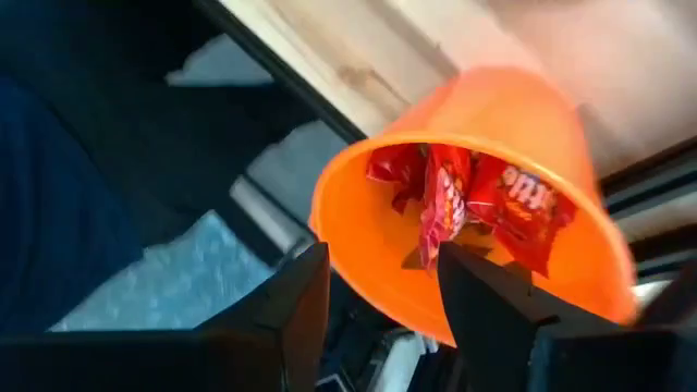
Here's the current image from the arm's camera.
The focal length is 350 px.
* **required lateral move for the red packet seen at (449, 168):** right
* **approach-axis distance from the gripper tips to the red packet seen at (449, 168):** 7 centimeters
